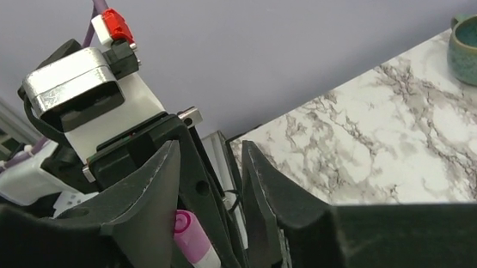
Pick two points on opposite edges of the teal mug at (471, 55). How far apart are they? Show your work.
Physical size ≈ 11.6 cm
Endpoints: (471, 15), (471, 85)
Size in pixels = 85 − 15 = 70 px
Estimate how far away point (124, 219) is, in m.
0.069
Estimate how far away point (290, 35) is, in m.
0.640
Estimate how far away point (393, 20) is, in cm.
66.8
